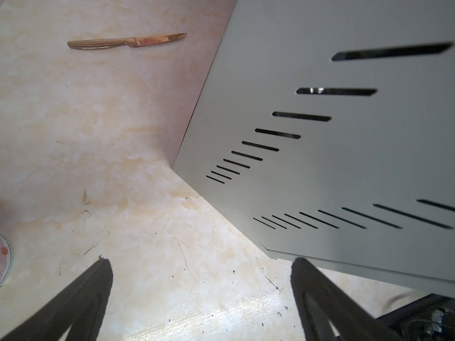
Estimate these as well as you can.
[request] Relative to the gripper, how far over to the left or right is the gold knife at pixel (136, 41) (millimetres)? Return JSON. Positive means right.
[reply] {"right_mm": -112}
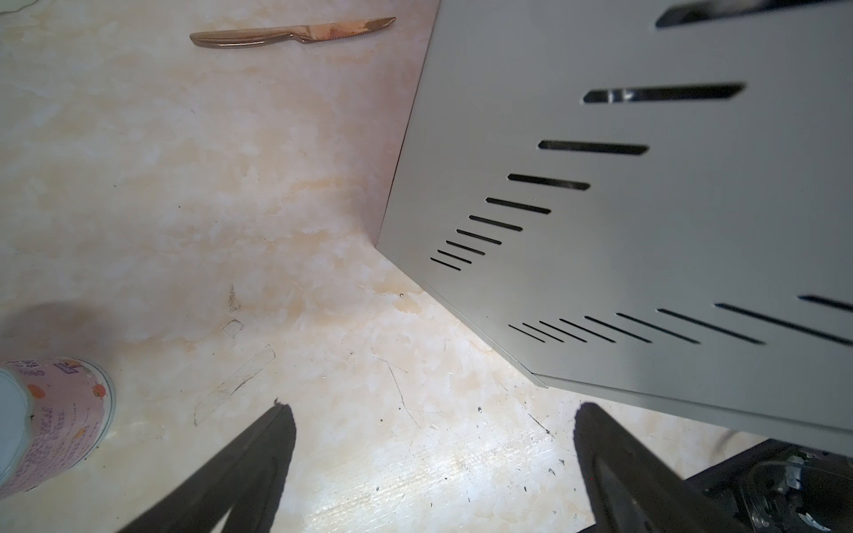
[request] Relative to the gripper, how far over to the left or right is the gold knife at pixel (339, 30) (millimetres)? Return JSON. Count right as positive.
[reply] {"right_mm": -100}
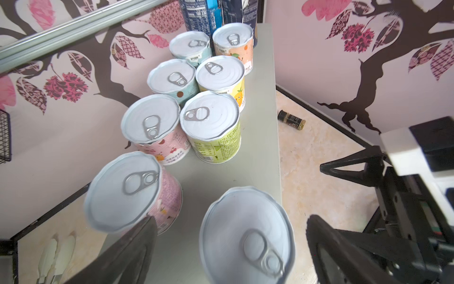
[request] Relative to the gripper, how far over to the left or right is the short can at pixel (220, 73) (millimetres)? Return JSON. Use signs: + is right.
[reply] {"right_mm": -11}
